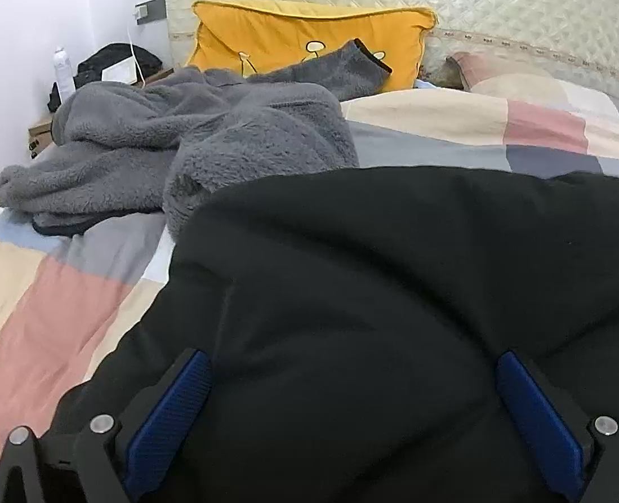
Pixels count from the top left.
Give the 3D distance separating the surface at (517,35) and the big puffy black coat seen at (441,287). (in inches) Roughly is fine. I'd say 38 inches.
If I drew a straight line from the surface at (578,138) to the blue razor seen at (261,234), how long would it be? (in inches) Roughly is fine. I don't see the blue razor anywhere in the frame.
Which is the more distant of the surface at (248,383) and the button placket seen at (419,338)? I can't find the button placket in this picture.
Please tell me the depth of the yellow square pillow seen at (300,39) as seen from the camera. (in inches) Roughly is fine. I'd say 28 inches.
